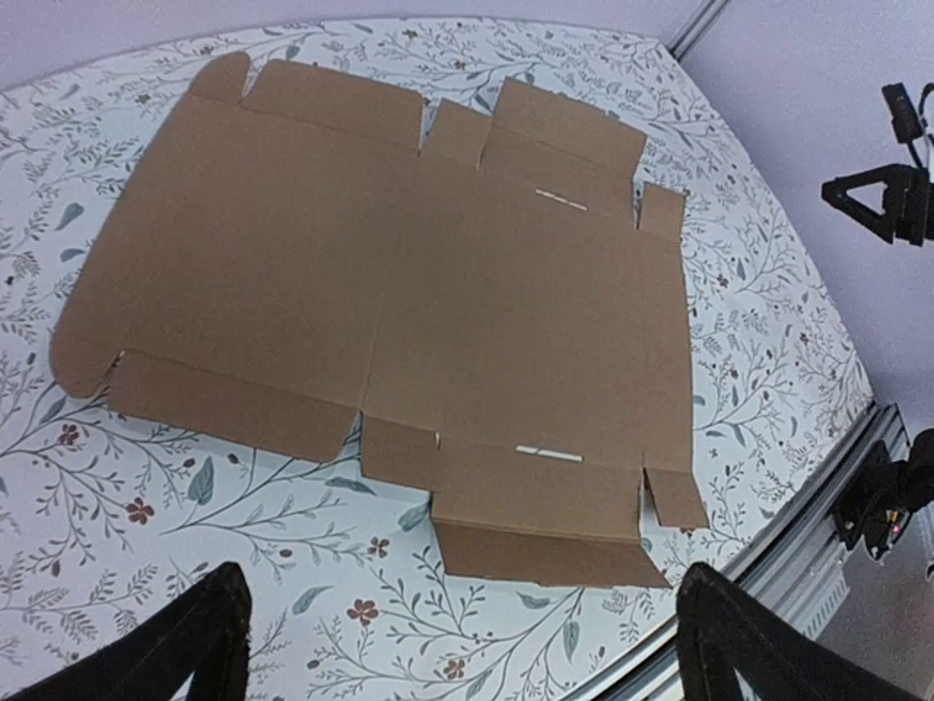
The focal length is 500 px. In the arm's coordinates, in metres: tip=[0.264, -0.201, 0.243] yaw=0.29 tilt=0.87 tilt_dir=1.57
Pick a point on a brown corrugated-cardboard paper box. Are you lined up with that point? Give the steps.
Brown corrugated-cardboard paper box: pixel (296, 270)
Going straight down, the gripper lands at: (342, 553)
Gap right in the image ≈ -0.053 m
Gap up in the image ≈ 0.204 m
Image right, in the arm's axes = (cos(yaw), sin(yaw)) = (cos(0.29), sin(0.29)) = (0.958, 0.286)
Image up, in the arm's axes = (-sin(yaw), cos(yaw)) = (-0.286, 0.958)
Move = gap right · image right + gap up · image up = -0.053 · (0.958, 0.286) + 0.204 · (-0.286, 0.958) = (-0.109, 0.180) m
Target = tip + move = (0.264, -0.201) + (-0.109, 0.180) = (0.155, -0.021) m
Distance to move = √((-0.109)² + 0.180²) = 0.210 m
Lined up (within 0.02 m)? 0.210 ≥ 0.02, so no
